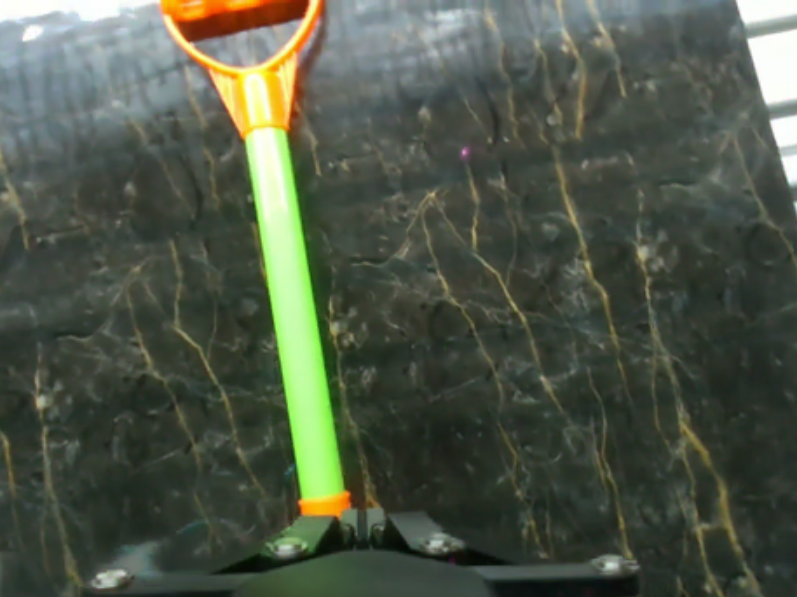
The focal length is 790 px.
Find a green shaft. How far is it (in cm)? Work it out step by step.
Pixel: (269, 145)
Edges: (265, 128), (323, 497)
Size in pixels = sqrt((323 - 265)**2 + (497 - 128)**2) = 374 px
Physical size ~ 16.6 cm
Depth = focal length * physical size / size in pixels = 790 * 16.6 / 374 = 35.1 cm
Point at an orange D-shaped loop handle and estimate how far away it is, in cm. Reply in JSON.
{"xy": [257, 88], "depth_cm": 36.0}
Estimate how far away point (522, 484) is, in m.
0.361
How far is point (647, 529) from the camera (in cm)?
35.6
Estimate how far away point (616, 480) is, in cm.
35.8
